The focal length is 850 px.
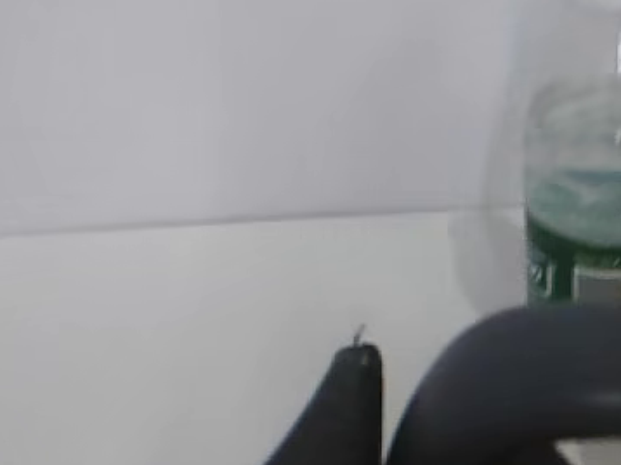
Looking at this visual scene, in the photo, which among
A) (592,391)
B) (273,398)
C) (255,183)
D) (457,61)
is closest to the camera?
(592,391)

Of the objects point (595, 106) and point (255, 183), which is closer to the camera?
point (595, 106)

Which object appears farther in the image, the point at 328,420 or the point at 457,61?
the point at 457,61

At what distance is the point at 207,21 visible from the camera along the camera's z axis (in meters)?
0.389

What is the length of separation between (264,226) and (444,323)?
0.121 metres

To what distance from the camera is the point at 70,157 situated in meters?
0.441

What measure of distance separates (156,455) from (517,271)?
172mm

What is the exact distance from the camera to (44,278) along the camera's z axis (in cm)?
43.6

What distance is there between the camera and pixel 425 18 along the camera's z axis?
37.5 centimetres

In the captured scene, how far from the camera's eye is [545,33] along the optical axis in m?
0.372

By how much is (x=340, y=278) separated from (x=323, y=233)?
39 mm

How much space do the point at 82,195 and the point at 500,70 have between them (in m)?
0.223

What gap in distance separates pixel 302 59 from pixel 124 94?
0.292ft

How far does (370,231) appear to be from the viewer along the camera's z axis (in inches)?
16.78

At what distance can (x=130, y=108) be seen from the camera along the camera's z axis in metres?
0.421

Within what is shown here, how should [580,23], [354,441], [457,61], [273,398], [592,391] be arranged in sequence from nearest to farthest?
[592,391]
[354,441]
[580,23]
[273,398]
[457,61]

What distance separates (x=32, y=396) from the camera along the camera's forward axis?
36.7 centimetres

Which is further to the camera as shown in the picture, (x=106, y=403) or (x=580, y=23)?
(x=106, y=403)

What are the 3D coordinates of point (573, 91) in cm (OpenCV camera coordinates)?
(8.5, -4.6, 26.9)

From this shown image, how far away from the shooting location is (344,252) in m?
0.415

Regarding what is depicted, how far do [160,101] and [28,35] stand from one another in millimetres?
65

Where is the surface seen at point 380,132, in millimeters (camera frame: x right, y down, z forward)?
(34, -49, 411)

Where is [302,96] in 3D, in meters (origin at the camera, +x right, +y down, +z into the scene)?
(-0.004, -0.065, 0.405)
